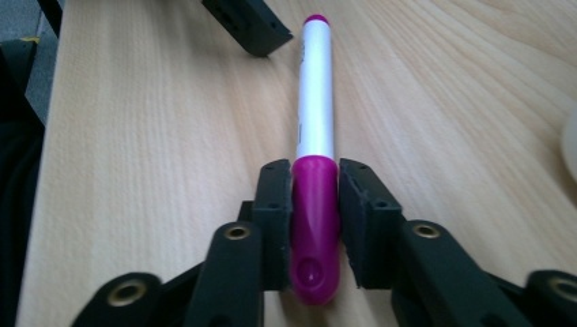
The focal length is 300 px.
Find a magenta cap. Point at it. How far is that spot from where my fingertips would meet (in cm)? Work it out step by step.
Where the fingertips would meet: at (311, 180), depth ≈ 11.2 cm
Magenta cap: at (315, 273), depth ≈ 7.7 cm
Forward = object depth - fingertip depth = 7.7 - 11.2 = -3.5 cm
Right of the fingertips ≈ -0.2 cm
Down from the fingertips ≈ 2.2 cm
Straight-line distance = √(forward² + right² + down²) = √((-3.5)² + (-0.2)² + 2.2²) = 4.1 cm
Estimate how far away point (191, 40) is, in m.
0.16
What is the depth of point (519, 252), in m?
0.10
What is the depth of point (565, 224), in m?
0.11
